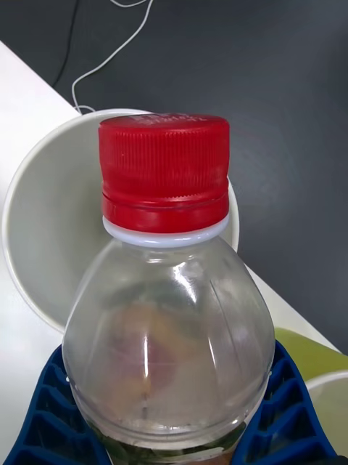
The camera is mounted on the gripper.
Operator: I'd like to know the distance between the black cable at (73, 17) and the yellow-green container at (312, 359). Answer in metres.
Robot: The distance is about 1.637 metres.
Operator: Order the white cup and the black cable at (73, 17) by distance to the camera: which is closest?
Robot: Going with the white cup.
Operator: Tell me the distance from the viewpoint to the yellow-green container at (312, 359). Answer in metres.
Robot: Approximately 0.284 metres.
